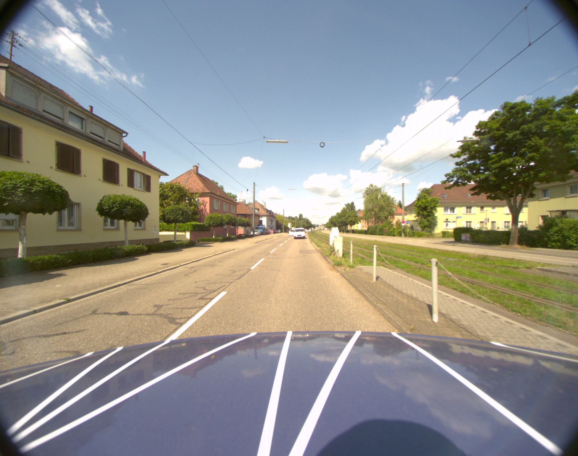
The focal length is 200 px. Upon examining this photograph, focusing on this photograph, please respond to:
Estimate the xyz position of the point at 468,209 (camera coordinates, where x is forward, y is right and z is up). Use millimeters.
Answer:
(38123, 33511, 3824)

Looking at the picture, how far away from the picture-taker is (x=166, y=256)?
1232 centimetres

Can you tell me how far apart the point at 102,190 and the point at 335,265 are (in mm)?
15210

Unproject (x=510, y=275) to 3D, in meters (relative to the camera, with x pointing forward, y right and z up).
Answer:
(7.69, 8.34, -1.71)

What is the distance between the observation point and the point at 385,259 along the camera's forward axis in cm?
1180

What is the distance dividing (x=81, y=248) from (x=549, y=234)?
33.5m

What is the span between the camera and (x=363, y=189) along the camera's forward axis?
40031 millimetres

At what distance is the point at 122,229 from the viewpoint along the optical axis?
14518mm

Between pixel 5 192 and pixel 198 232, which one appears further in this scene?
pixel 198 232

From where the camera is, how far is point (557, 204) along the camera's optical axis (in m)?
20.4

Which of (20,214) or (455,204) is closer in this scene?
(20,214)

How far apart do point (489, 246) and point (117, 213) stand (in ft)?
102

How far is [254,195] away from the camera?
40.5m

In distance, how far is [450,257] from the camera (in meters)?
12.2

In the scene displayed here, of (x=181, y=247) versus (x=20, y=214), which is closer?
(x=20, y=214)

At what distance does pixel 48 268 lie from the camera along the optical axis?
24.3 ft

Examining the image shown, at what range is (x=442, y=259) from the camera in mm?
11801

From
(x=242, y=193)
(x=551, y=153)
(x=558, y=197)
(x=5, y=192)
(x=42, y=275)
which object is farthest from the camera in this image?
(x=242, y=193)

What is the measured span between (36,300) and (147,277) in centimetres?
260

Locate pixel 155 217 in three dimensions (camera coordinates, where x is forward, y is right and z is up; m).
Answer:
(17.93, -11.89, 1.16)

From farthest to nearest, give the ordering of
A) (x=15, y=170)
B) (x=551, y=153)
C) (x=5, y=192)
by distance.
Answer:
1. (x=551, y=153)
2. (x=15, y=170)
3. (x=5, y=192)

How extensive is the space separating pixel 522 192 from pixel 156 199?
30668 millimetres

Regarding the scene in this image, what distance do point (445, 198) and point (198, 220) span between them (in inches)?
1738
